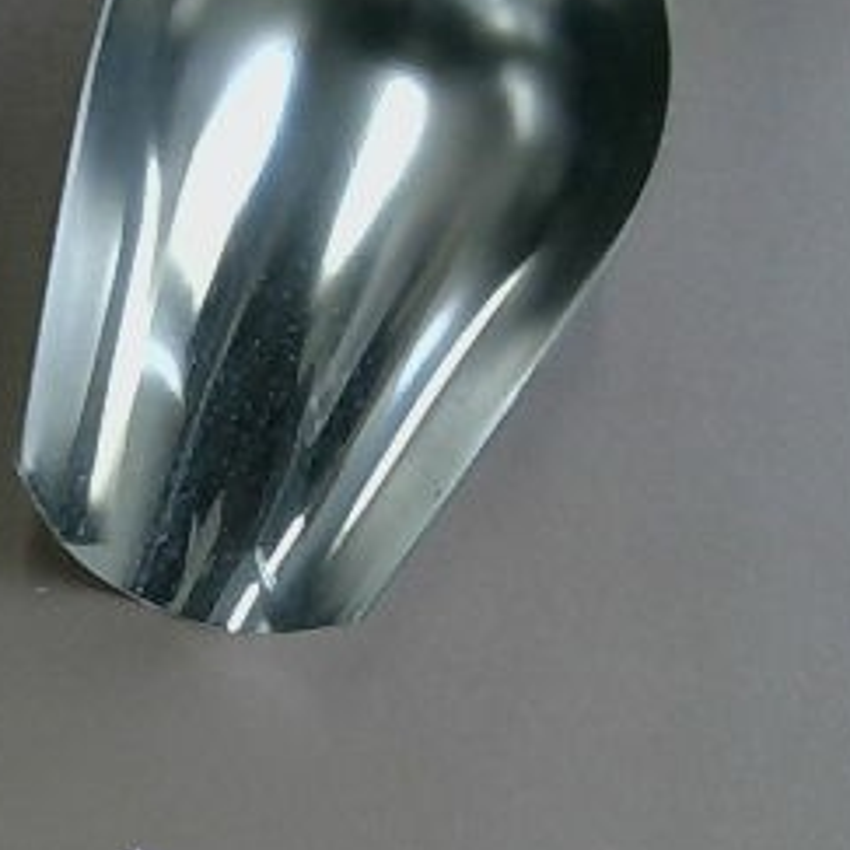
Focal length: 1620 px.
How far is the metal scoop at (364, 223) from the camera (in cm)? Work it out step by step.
Actual span ≈ 9.2 cm
Edge pixels: (70, 158), (593, 274)
Span in the image = sqrt((593 - 70)^2 + (274 - 158)^2) = 536 px
Distance from the camera = focal length * actual span / span in the image = 1620 * 9.2 / 536 = 27.8 cm
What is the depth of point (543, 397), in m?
0.314
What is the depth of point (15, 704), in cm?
30.9
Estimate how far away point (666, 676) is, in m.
0.316
